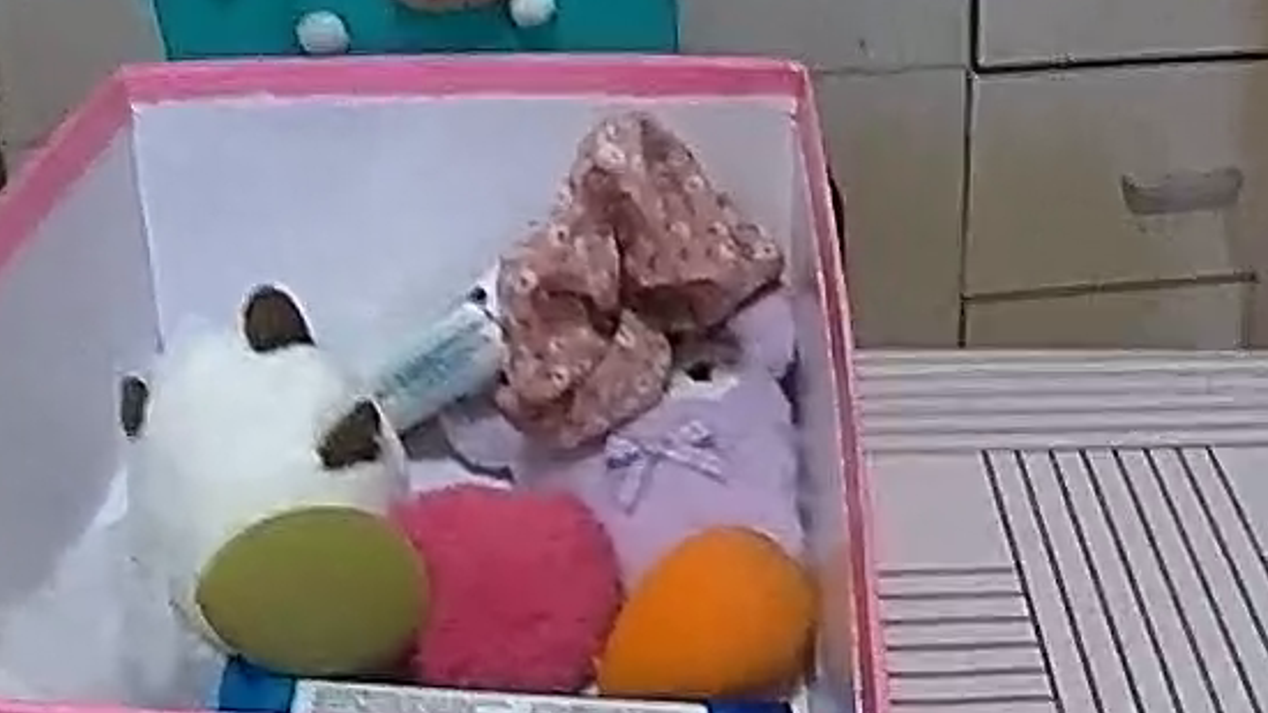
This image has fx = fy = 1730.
Input: Suppose the purple plush and the red pompom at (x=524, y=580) trade spots. Would the purple plush then be the one farther left in the image? Return JSON.
Output: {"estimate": "yes"}
Input: If a card slides sideways across the lens and the purple plush is still visible after the red pompom is hidden, which side did the card come from, left or right? Return JSON.
Output: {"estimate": "left"}
Input: With the camera held level facing south, which way from centre lies the green ball, west or east? Return JSON.
Output: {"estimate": "east"}
Input: Which of the purple plush or the green ball survives longer if the picture is cropped upward from its bottom? Return JSON.
Output: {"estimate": "the purple plush"}
Input: Laying a cloth over one half of the frame, right or left, which half leaves the green ball covered? Return JSON.
Output: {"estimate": "left"}
